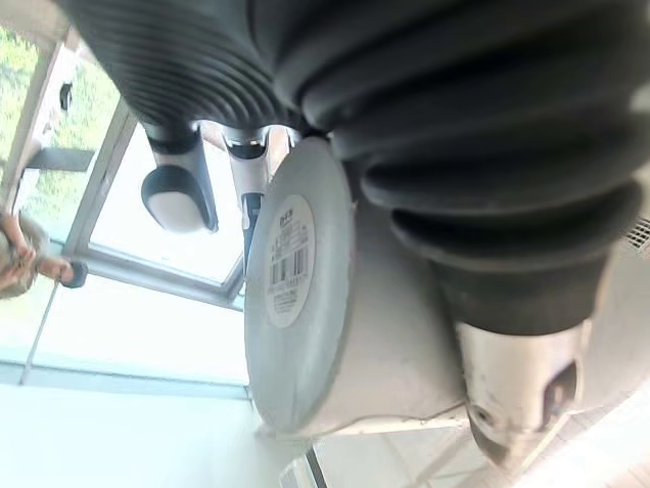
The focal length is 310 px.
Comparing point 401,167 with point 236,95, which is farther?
point 236,95

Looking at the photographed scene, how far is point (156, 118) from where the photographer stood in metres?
0.101

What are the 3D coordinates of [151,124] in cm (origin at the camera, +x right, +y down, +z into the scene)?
(-5.8, -4.0, 10.6)

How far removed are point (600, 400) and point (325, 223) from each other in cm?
10.6

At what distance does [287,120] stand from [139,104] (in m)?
0.046

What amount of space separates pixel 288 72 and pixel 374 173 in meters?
0.026

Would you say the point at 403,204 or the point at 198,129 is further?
the point at 198,129

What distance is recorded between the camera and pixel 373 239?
7.6 cm

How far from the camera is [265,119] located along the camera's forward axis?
0.099 meters

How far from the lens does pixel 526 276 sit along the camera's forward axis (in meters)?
0.063

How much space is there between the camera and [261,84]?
8.2 cm

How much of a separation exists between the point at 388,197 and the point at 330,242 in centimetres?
2.2

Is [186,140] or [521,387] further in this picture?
[186,140]

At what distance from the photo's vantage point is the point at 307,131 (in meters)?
0.096

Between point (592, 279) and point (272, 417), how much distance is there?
9.4cm

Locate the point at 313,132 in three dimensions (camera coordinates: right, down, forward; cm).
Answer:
(-0.3, -3.3, 9.3)

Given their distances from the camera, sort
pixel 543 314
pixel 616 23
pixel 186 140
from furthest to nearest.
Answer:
pixel 186 140, pixel 543 314, pixel 616 23

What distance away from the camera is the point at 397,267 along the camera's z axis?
78 millimetres

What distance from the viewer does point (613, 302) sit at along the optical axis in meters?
0.088

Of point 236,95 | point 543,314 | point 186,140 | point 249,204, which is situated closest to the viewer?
point 543,314

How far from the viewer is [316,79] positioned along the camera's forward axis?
0.195 ft

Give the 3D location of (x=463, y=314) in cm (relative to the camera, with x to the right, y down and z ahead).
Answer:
(3.5, 1.8, 7.6)
